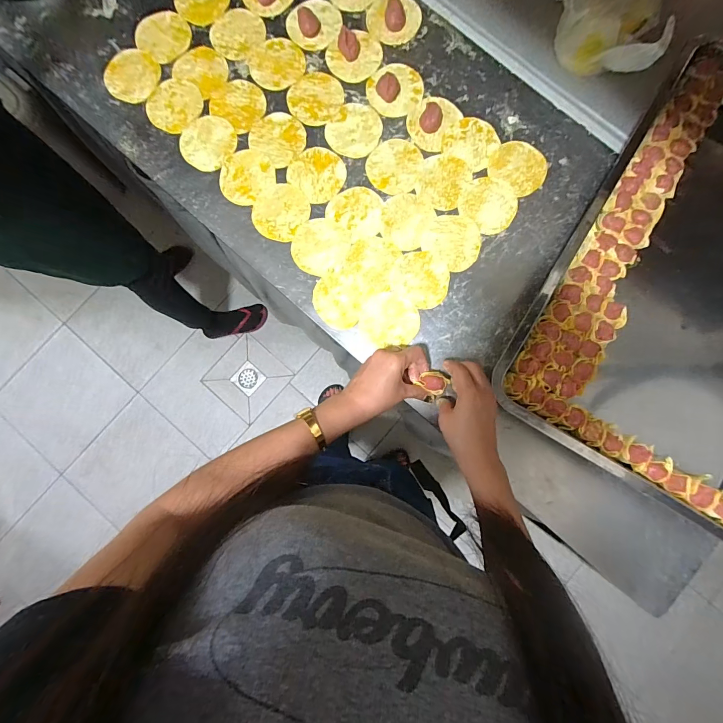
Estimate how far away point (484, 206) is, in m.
0.516
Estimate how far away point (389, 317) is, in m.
0.498
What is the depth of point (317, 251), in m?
0.513
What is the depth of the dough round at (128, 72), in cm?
54.1
